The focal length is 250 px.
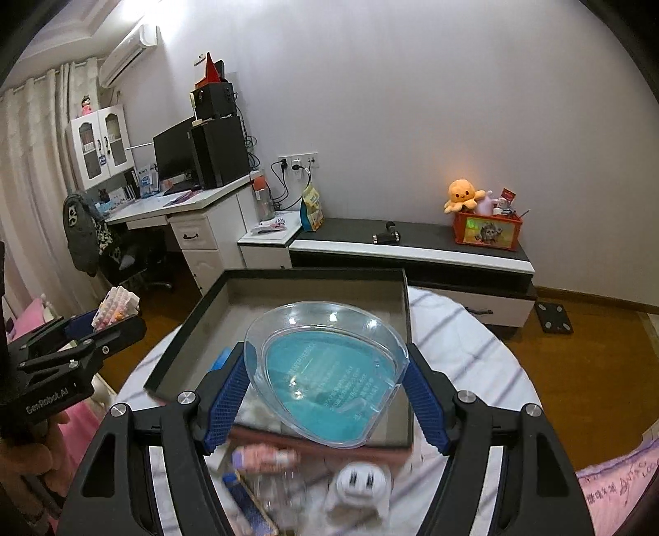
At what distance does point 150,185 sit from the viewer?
1702mm

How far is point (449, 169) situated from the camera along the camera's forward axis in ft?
3.471

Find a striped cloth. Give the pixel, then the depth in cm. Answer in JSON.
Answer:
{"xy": [466, 355], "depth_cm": 26.3}

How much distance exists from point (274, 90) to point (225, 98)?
0.892ft

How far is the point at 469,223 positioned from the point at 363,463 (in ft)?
3.639

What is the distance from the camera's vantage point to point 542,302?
1.151 metres

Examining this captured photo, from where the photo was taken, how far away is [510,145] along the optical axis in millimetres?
852

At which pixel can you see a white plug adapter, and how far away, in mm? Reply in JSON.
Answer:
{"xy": [363, 480], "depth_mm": 140}

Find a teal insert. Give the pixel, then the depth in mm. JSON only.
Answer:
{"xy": [325, 375], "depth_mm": 111}

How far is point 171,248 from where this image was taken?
2084 millimetres

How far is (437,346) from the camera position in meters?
0.284

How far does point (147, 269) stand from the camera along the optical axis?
1569 millimetres

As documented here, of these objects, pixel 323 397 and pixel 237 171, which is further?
pixel 237 171

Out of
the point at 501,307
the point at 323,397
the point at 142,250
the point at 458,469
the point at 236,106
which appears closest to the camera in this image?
the point at 458,469

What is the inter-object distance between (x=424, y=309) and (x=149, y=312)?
1934 millimetres

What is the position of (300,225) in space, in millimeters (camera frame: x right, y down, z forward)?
(-125, -301, 1314)

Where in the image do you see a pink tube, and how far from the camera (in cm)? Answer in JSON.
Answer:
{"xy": [268, 456], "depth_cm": 16.6}

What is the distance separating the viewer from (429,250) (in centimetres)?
103.6

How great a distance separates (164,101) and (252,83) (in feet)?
2.762

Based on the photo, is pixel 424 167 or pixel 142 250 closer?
pixel 424 167

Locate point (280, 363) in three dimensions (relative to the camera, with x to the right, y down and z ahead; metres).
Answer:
(-0.021, 0.039, 0.117)
